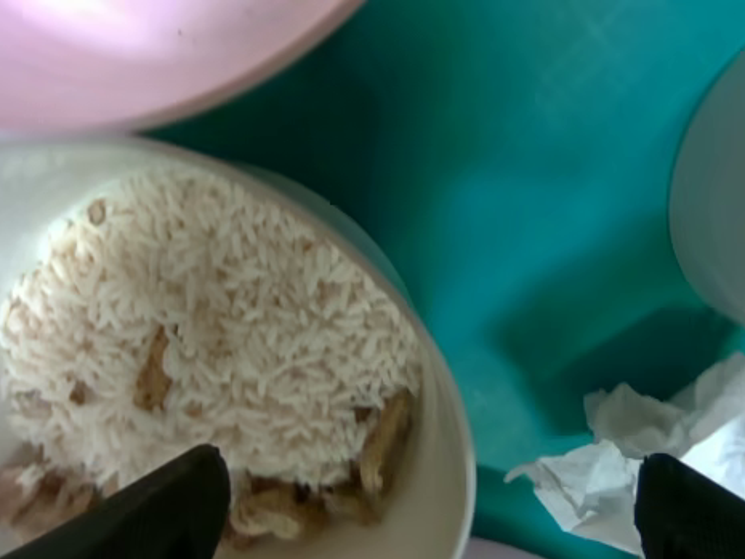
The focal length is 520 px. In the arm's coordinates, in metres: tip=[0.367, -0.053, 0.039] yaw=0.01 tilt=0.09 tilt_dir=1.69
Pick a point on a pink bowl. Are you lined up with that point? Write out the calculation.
Pink bowl: pixel (36, 64)
Spot straight below the gripper: (431, 403)
Gap right in the image ≈ -0.069 m
Gap up in the image ≈ 0.070 m
Image right, in the arm's axes = (cos(yaw), sin(yaw)) = (cos(0.01), sin(0.01)) = (1.000, 0.010)
Image up, in the arm's axes = (-sin(yaw), cos(yaw)) = (-0.010, 1.000)
Move = gap right · image right + gap up · image up = -0.069 · (1.000, 0.010) + 0.070 · (-0.010, 1.000) = (-0.070, 0.069) m
Goal = tip + move = (0.367, -0.053) + (-0.070, 0.069) = (0.297, 0.016) m
Length of the move = √((-0.070)² + 0.069²) = 0.098 m
Lined up (within 0.02 m)? 0.098 ≥ 0.02, so no
